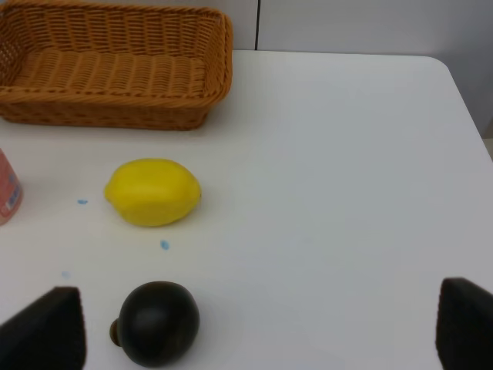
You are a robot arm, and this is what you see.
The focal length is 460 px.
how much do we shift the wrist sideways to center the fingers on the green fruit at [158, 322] 6.8 centimeters to the left.
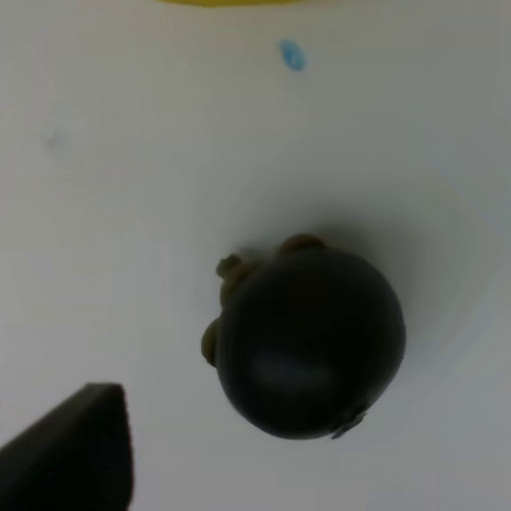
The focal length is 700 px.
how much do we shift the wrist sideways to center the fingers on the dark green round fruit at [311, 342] 1.7 centimeters to the left.
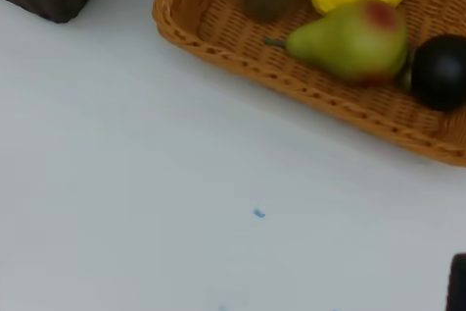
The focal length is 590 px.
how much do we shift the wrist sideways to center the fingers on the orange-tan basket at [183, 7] 1.9 centimeters to the left.
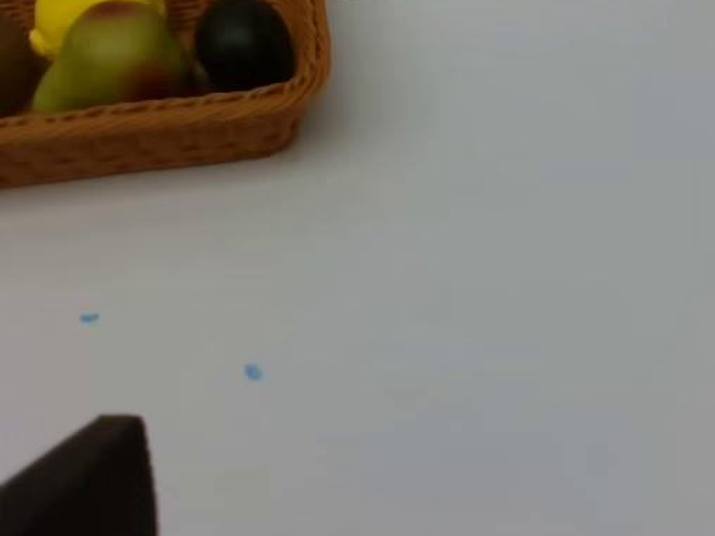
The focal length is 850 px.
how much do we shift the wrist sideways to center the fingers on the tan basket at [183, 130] 16.2 centimeters to the left.
